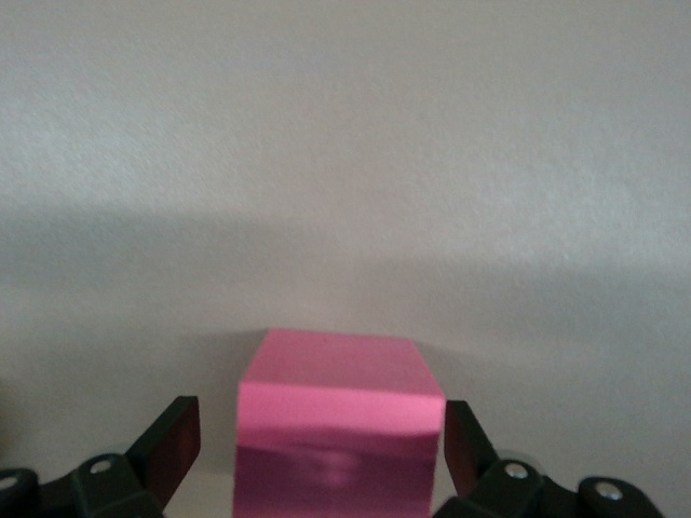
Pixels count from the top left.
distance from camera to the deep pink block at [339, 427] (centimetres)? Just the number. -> 11.9
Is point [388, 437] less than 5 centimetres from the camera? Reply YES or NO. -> NO.
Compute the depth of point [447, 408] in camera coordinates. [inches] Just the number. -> 5.7
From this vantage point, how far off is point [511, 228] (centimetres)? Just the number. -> 17.3
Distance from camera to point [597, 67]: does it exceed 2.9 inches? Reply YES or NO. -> YES.
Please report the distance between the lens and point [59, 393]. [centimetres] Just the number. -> 17.8
